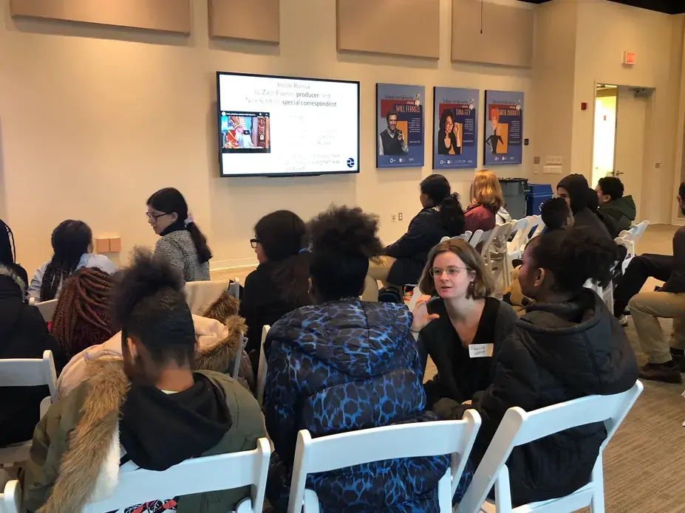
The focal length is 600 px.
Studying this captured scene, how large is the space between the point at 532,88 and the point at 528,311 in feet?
28.4

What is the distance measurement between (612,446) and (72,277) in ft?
8.35

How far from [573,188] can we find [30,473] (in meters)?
4.04

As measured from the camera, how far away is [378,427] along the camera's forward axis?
145 centimetres

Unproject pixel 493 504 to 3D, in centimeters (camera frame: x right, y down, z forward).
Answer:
(46, 75, 182)

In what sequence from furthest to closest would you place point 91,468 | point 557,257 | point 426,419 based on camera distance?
point 557,257 → point 426,419 → point 91,468

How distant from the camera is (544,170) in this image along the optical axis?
980cm

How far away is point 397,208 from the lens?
27.0 ft

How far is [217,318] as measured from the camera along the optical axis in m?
2.21

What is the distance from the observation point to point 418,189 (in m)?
8.40

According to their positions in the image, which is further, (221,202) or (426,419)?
(221,202)

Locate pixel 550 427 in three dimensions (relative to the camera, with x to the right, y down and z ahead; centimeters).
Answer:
(52, 42, 149)

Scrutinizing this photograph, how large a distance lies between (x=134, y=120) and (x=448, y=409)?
203 inches

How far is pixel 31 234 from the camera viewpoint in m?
5.66

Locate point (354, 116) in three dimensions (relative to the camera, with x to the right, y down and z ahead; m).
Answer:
(0.15, -1.76, 7.51)

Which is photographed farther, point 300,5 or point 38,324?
point 300,5

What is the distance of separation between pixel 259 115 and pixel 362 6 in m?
2.04

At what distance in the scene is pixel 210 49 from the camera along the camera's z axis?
6.42m

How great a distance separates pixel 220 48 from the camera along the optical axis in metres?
6.49

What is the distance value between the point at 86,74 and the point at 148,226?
1.59 metres

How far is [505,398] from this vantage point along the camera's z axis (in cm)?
172

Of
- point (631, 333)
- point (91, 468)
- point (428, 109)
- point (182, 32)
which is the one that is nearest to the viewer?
point (91, 468)
